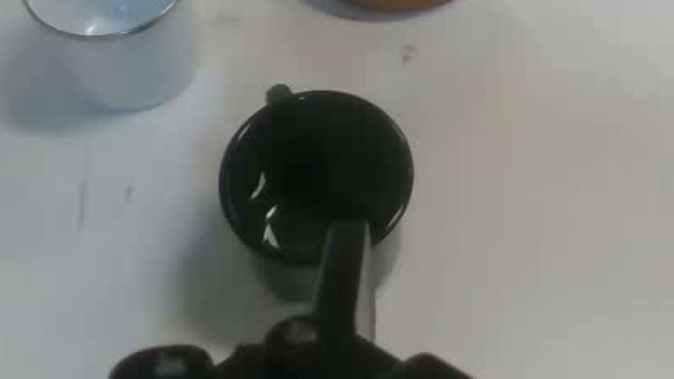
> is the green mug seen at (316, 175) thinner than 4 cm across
No
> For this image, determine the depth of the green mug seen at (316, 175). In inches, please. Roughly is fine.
20 in from the camera.
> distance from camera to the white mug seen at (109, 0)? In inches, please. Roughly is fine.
Maybe 23 in.
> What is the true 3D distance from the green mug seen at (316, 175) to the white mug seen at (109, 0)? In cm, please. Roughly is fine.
It comes to 16 cm.
